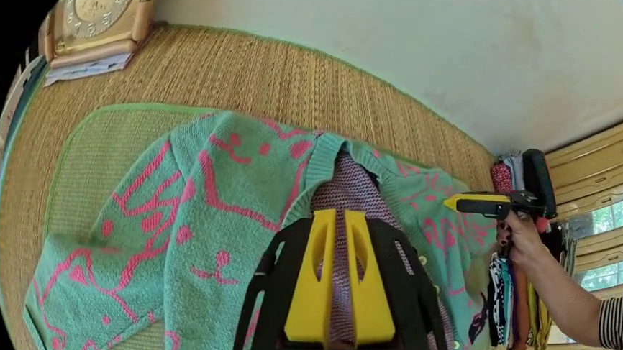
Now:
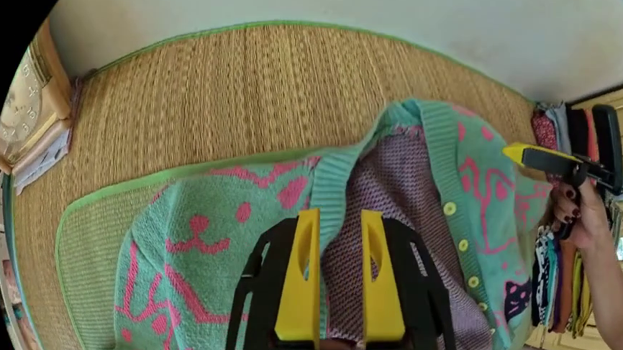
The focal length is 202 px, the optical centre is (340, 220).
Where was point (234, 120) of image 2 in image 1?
[270, 97]
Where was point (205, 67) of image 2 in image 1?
[256, 59]
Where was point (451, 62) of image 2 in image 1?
[425, 108]
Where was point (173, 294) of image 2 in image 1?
[198, 173]
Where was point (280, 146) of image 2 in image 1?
[297, 124]
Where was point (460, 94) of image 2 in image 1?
[427, 131]
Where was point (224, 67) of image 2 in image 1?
[270, 64]
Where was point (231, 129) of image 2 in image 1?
[267, 102]
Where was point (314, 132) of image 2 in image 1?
[320, 123]
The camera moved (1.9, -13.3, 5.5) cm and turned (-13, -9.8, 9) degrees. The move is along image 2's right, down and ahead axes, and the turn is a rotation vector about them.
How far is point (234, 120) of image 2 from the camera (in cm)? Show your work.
Match in image 1: (270, 97)
Lens distortion: too large to triangulate
Depth ≈ 20.4 cm
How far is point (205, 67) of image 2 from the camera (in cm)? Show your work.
Match in image 1: (256, 59)
Lens distortion: too large to triangulate
Depth ≈ 18.6 cm
